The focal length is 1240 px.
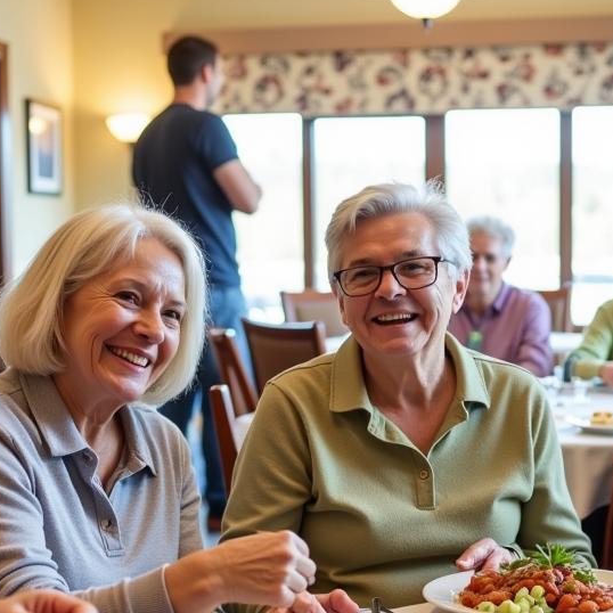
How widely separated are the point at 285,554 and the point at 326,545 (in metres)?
0.51

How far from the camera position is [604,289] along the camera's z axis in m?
7.87

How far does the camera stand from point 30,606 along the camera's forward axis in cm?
115

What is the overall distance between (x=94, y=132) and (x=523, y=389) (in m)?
6.60

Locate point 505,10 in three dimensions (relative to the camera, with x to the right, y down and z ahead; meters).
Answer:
(1.21, -1.79, 7.73)

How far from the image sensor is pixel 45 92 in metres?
7.91

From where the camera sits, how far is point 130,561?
1.73 m

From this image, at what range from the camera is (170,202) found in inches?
215

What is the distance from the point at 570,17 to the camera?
7596 millimetres

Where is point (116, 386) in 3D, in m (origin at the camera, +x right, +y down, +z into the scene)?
(-0.27, 0.11, 1.76)

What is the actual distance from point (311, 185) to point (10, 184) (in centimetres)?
194

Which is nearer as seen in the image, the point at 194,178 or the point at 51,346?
the point at 51,346

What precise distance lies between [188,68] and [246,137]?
2.92 metres

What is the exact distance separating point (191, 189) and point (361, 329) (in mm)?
3387

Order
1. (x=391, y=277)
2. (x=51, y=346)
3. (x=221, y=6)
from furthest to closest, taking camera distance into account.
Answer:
(x=221, y=6)
(x=391, y=277)
(x=51, y=346)

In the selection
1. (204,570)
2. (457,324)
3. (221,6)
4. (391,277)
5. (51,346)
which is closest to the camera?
(204,570)

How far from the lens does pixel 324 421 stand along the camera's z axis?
76.4 inches

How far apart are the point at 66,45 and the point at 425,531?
22.5ft

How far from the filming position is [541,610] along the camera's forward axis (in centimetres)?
149

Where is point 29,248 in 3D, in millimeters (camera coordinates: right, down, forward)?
(-1698, -348, 7703)

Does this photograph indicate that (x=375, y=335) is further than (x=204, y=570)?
Yes

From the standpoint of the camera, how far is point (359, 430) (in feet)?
6.37

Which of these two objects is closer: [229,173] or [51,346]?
[51,346]
